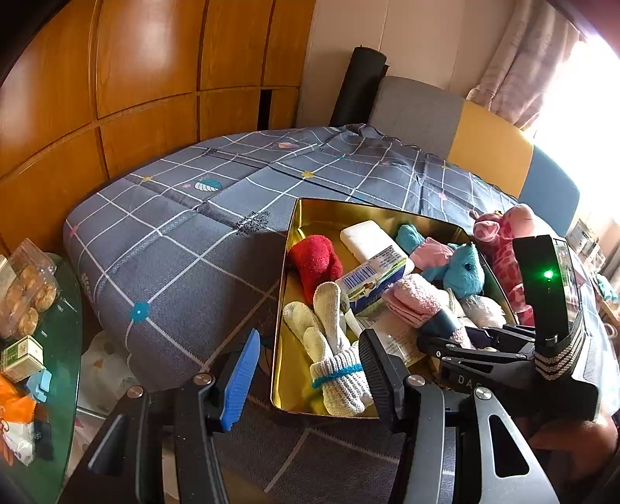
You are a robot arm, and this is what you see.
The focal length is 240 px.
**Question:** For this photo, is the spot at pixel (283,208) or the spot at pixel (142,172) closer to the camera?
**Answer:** The spot at pixel (283,208).

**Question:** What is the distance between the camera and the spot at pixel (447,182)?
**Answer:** 610 mm.

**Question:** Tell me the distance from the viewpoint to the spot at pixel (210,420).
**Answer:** 60 mm.

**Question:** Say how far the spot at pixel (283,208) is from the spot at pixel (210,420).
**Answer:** 358 mm.

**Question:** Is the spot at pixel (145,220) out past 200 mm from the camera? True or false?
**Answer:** True.

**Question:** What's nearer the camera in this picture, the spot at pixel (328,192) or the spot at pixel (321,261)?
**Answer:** The spot at pixel (321,261).

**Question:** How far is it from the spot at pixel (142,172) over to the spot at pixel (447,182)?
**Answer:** 858 mm.

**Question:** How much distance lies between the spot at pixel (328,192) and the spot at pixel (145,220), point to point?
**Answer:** 336 mm.

